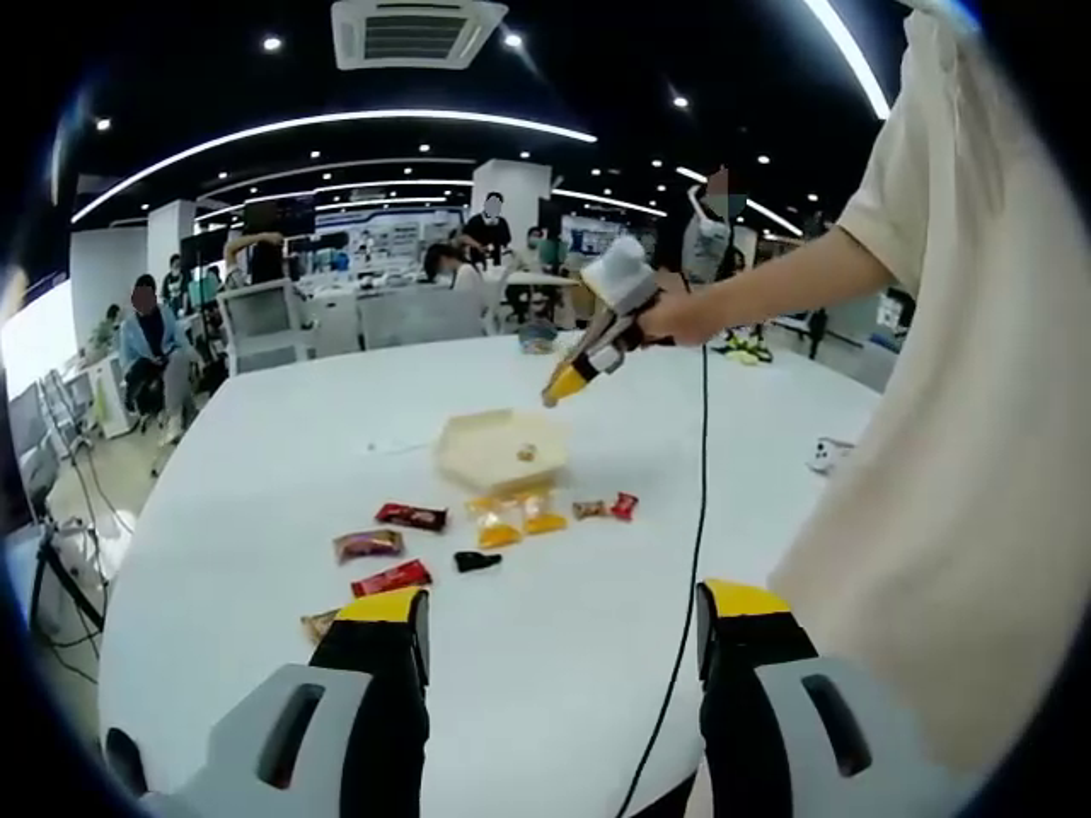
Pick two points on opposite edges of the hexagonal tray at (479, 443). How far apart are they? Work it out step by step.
True span ≈ 19.8 cm
Opposite edges: (436, 459), (565, 445)
Apparent span = sqrt((565 - 436)^2 + (459 - 445)^2) = 130 px
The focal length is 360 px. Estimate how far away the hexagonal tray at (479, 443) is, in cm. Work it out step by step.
Distance = focal length * true span / apparent span = 360 * 19.8 / 130 = 54.8 cm
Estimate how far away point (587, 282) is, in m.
0.386
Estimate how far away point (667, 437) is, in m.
0.660
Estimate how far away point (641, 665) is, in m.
0.270
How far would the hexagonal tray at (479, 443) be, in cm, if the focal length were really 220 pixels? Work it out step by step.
Distance = focal length * true span / apparent span = 220 * 19.8 / 130 = 33.5 cm
